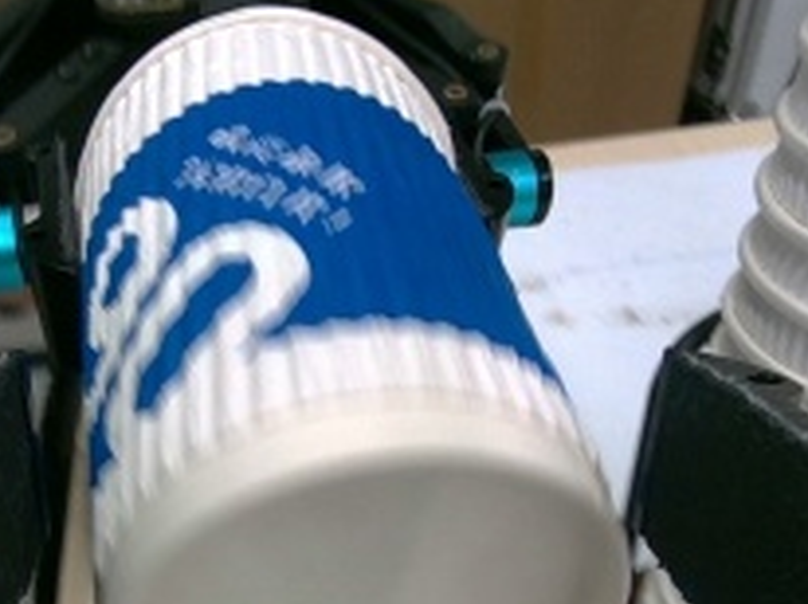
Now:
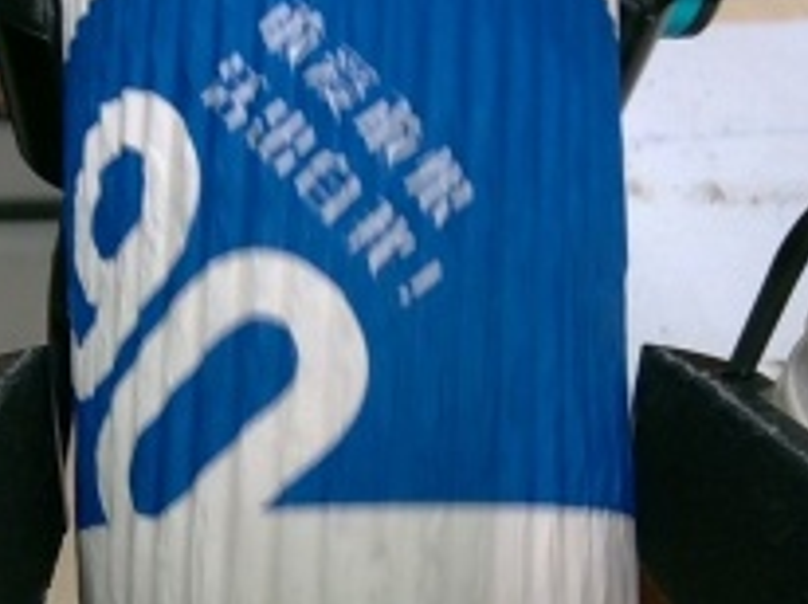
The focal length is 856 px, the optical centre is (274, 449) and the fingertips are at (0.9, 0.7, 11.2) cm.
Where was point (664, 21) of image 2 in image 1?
[507, 218]
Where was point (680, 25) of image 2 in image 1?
[524, 218]
